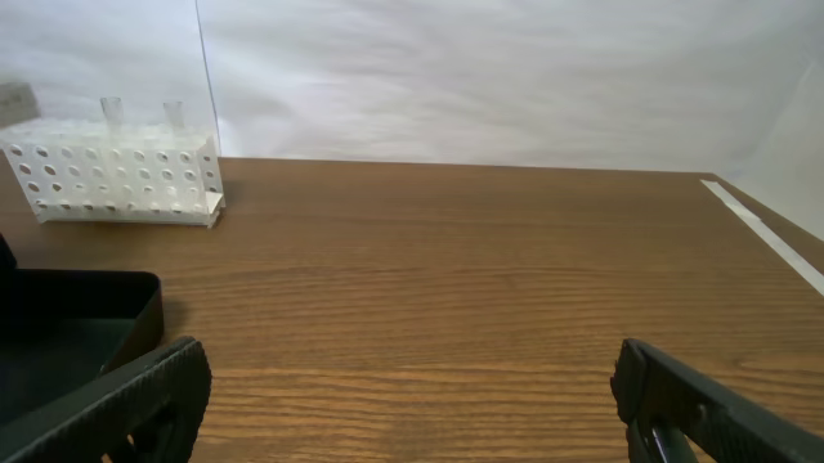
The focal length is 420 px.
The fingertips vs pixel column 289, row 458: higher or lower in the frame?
The fingertips are higher in the frame.
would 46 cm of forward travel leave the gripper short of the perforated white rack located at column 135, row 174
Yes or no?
no
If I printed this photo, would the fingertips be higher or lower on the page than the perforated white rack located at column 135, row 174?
In the photo, the fingertips appear lower than the perforated white rack located at column 135, row 174.
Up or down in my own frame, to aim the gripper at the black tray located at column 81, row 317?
To aim directly at the black tray located at column 81, row 317, the end effector must shift, in its own frame, down.
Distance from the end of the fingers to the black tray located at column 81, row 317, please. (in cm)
Close to 34.6 cm.
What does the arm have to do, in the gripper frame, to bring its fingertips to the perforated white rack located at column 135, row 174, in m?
You'd move 0.282 m left, 0.072 m down and 0.322 m forward.
